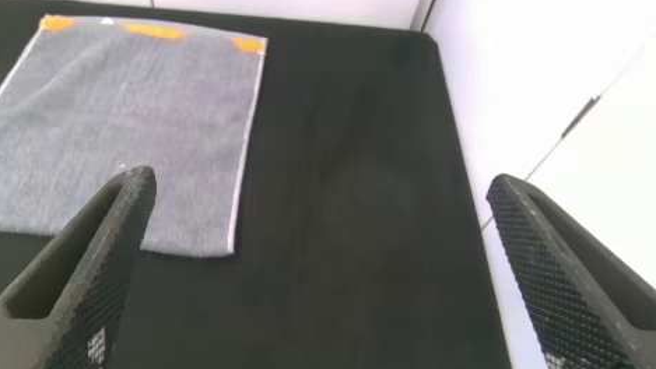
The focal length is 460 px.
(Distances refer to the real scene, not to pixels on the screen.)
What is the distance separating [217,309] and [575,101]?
366 millimetres

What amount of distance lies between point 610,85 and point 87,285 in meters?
0.400

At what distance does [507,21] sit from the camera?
525 millimetres

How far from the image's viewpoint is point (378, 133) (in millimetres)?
591

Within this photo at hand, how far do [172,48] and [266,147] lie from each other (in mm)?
217

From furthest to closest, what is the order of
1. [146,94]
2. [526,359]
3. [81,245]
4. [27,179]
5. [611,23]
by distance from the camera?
[146,94] → [27,179] → [526,359] → [611,23] → [81,245]

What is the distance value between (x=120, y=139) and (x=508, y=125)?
0.433 meters

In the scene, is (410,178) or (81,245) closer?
(81,245)

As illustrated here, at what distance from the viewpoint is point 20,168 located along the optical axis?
0.473m

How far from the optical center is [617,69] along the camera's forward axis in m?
0.365

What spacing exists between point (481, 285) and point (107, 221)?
1.467ft

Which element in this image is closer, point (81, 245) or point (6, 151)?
point (81, 245)

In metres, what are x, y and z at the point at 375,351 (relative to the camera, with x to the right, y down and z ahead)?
(0.044, 0.156, 0.422)

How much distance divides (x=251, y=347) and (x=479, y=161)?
33.9 cm

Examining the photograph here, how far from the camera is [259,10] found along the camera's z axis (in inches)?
28.65

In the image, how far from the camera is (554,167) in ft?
1.388

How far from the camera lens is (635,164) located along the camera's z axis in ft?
1.113

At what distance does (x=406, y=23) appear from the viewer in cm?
77.1

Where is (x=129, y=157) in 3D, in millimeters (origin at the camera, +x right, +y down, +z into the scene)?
(-228, -31, 503)

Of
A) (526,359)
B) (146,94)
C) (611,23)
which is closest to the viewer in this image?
(611,23)

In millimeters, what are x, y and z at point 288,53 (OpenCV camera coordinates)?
(-58, -188, 662)

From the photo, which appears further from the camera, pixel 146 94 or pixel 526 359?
pixel 146 94

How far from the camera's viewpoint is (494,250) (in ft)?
1.629
